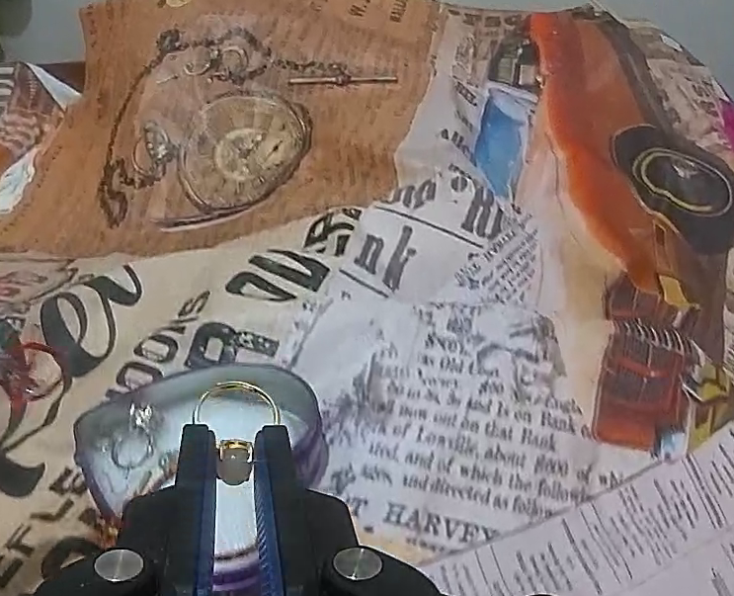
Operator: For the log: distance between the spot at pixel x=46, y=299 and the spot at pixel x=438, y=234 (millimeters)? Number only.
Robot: 245
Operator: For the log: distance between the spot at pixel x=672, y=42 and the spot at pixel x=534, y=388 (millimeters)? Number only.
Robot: 573
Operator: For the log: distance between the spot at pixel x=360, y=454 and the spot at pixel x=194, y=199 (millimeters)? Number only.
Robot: 340
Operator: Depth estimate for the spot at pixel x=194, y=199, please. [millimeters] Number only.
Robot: 524
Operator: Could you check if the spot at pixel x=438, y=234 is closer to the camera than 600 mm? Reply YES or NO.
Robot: YES.
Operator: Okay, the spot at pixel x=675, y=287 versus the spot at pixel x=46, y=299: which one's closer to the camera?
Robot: spot at pixel x=46, y=299
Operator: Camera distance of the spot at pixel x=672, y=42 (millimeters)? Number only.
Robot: 629
